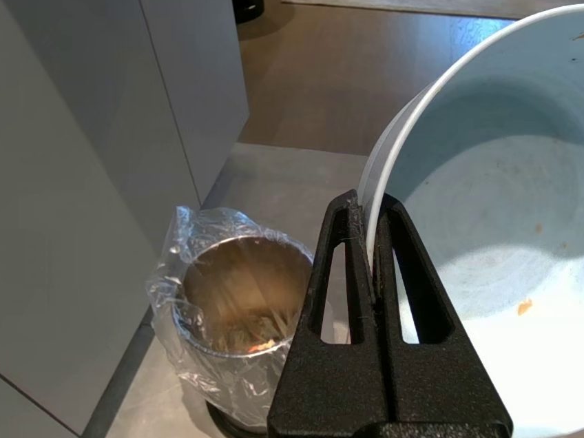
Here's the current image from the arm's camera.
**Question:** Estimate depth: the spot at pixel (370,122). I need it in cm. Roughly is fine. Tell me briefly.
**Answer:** Roughly 130 centimeters from the viewpoint.

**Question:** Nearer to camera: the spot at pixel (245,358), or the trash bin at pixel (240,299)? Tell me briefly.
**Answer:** Pretty sure it's the spot at pixel (245,358).

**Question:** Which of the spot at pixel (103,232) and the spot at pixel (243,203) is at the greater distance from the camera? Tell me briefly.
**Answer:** That's the spot at pixel (243,203).

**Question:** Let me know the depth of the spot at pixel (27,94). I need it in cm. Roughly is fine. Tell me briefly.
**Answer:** It's roughly 49 centimeters from the lens.

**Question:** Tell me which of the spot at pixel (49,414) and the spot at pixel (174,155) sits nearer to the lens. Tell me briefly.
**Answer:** The spot at pixel (49,414) is the nearer one.

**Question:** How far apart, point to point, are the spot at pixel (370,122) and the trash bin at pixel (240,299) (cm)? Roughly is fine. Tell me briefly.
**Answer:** Just about 78 centimeters.

